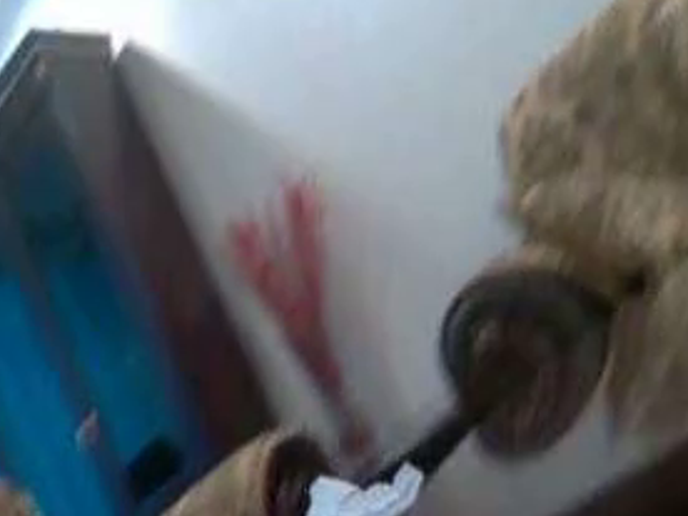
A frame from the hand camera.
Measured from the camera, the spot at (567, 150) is 7.1 feet away.
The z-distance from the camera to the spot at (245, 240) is 9.2 feet.
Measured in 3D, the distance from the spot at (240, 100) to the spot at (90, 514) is 4.4 feet.
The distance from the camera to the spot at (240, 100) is 9.9 feet.
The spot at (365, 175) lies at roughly 9.2 feet from the camera.
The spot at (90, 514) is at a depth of 10.0 feet.
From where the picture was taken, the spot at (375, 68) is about 9.1 feet away.
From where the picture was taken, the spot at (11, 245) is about 10.2 feet away.
